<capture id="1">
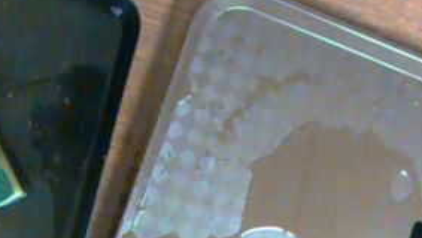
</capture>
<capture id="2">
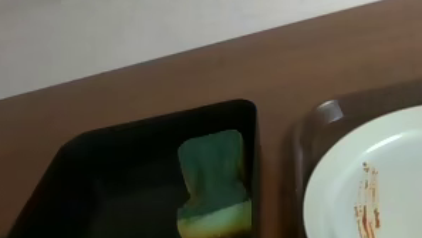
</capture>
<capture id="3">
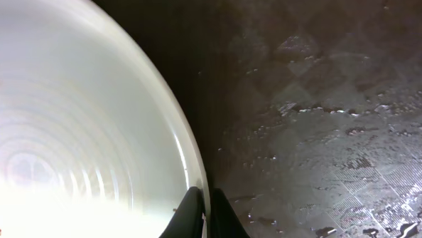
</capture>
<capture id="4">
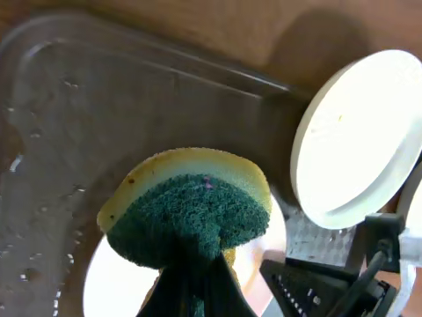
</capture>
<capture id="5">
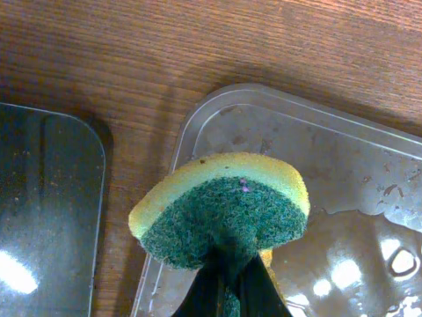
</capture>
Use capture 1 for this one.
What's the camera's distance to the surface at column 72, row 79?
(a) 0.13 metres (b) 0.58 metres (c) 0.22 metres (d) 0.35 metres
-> (d)
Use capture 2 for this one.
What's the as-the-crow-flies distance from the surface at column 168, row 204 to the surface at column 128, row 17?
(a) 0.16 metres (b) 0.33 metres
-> (b)
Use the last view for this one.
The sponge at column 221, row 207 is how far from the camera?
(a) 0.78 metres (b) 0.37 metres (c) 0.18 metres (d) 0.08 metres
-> (d)
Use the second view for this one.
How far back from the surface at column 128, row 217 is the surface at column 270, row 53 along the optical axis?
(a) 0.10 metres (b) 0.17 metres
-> (b)
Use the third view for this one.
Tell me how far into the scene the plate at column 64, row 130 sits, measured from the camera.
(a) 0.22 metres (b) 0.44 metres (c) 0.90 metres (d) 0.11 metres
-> (d)
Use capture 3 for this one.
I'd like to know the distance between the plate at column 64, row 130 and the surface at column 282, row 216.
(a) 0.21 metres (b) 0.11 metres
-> (b)
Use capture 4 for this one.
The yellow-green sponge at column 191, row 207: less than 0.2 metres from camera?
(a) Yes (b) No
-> (a)
